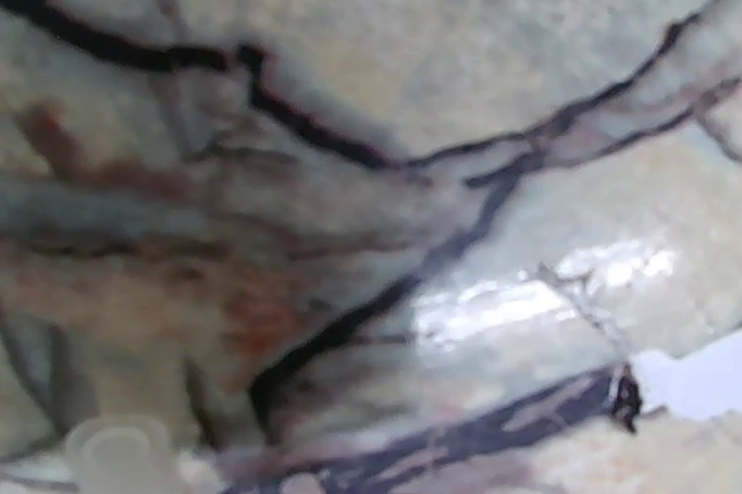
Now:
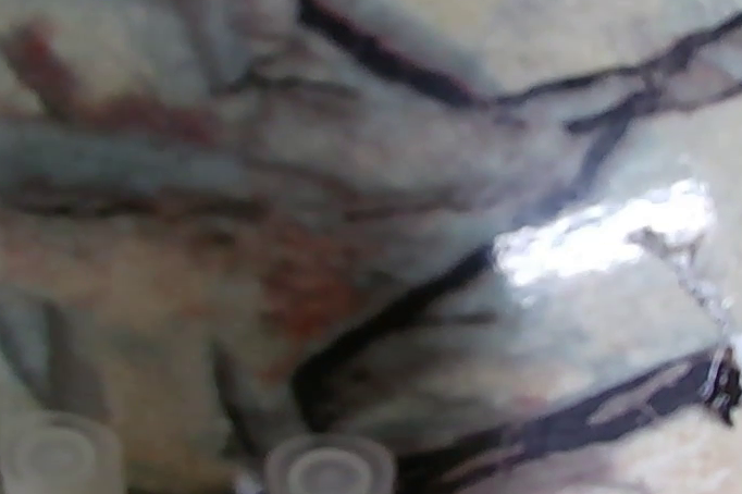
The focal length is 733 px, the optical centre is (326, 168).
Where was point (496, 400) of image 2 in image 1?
[421, 409]
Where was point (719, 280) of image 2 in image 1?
[612, 306]
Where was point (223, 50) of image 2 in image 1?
[192, 126]
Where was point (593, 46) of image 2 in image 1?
[485, 118]
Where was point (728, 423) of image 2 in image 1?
[633, 432]
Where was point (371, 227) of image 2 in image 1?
[309, 265]
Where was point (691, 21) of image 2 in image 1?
[570, 93]
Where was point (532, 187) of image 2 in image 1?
[439, 231]
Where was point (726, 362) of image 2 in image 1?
[625, 378]
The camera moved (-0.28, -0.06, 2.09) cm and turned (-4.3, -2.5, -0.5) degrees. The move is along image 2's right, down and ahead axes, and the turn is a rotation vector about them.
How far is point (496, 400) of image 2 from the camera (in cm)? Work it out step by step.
Same point in image 1: (421, 409)
Lens distortion: too large to triangulate
Depth by eye ≈ 8.8 cm
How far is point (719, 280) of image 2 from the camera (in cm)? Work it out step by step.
Same point in image 1: (612, 306)
Lens distortion: too large to triangulate
Depth by eye ≈ 8.5 cm
